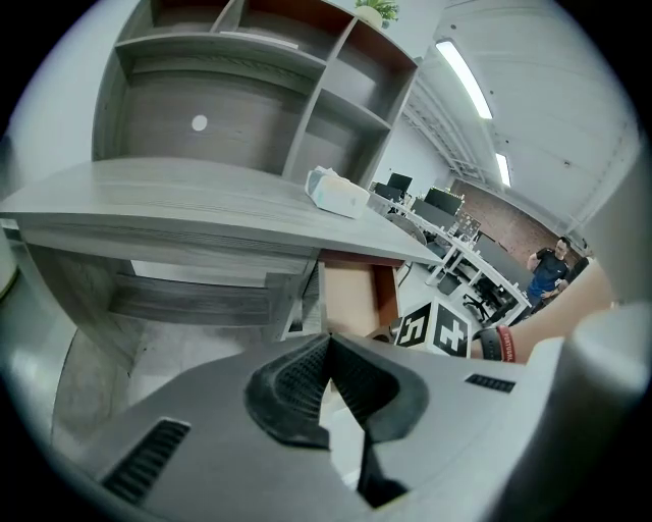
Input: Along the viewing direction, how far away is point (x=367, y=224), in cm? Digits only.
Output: 27.5
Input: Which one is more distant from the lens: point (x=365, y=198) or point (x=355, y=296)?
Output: point (x=355, y=296)
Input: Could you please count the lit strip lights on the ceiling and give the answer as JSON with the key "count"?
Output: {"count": 2}
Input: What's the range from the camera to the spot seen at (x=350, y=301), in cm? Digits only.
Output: 30.4
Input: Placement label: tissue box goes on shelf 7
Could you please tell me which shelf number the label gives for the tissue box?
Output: Shelf 7
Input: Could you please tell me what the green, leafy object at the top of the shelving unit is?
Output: A potted plant
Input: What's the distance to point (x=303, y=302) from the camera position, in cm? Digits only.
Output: 25.6
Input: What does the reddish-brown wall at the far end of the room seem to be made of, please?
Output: It seems to be made of brick.
